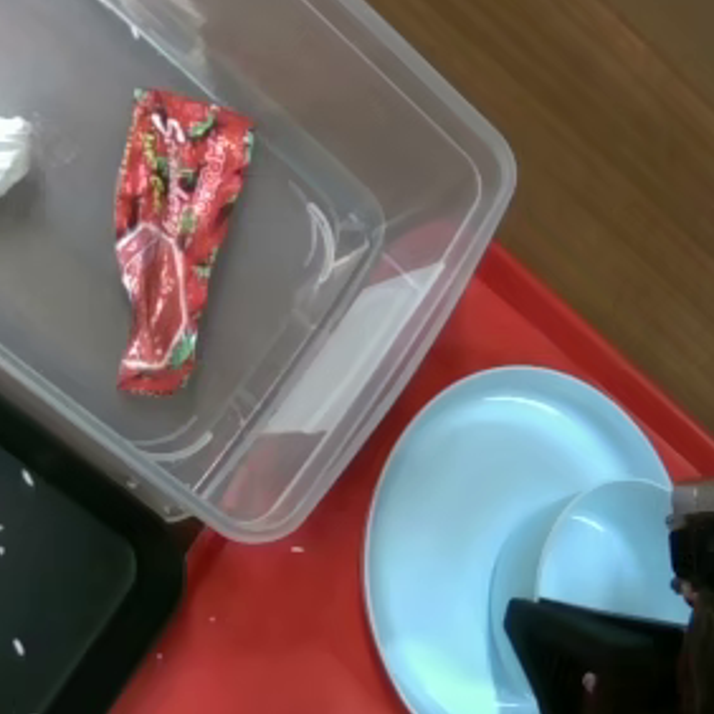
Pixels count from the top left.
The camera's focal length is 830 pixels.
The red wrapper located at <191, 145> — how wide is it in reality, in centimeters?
From the image, the width of the red wrapper located at <191, 145> is estimated at 4.2 cm.
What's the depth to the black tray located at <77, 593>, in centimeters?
The distance between the lens and the black tray located at <77, 593> is 31.9 cm.
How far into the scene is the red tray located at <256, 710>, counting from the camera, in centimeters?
The distance between the lens and the red tray located at <256, 710> is 33.6 cm.
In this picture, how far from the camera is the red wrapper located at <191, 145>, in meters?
In this image, the depth of the red wrapper located at <191, 145> is roughly 0.363 m.
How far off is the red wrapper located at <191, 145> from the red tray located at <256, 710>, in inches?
The 3D distance between the red tray located at <256, 710> and the red wrapper located at <191, 145> comes to 9.5 in.
